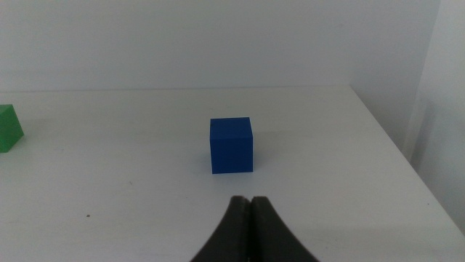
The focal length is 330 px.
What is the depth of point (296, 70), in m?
0.641
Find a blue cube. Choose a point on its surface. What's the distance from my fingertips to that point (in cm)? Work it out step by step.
Where the fingertips would meet: pixel (247, 221), depth: about 11.9 cm
Blue cube: pixel (231, 144), depth: about 38.2 cm
Ahead = object depth - fingertip depth = 38.2 - 11.9 = 26.3 cm
Right of the fingertips: about -0.3 cm
Down from the fingertips: about -1.8 cm
Total distance = sqrt(ahead^2 + right^2 + down^2) = sqrt(26.3^2 + (-0.3)^2 + (-1.8)^2) = 26.4 cm
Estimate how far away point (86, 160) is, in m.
0.440
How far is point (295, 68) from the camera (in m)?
0.638
